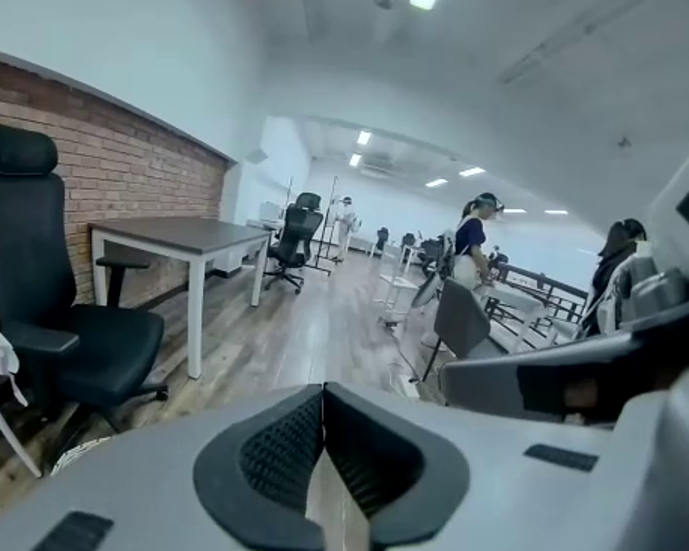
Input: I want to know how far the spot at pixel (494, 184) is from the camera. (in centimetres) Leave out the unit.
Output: 462.5
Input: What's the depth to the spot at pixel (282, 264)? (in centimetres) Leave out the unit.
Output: 273.7
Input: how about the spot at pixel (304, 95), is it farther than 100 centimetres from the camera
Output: Yes
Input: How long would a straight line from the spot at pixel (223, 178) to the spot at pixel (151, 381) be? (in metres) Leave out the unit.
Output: 2.161
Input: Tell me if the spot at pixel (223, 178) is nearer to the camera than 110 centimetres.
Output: No
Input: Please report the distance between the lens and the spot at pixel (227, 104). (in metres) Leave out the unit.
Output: 1.609
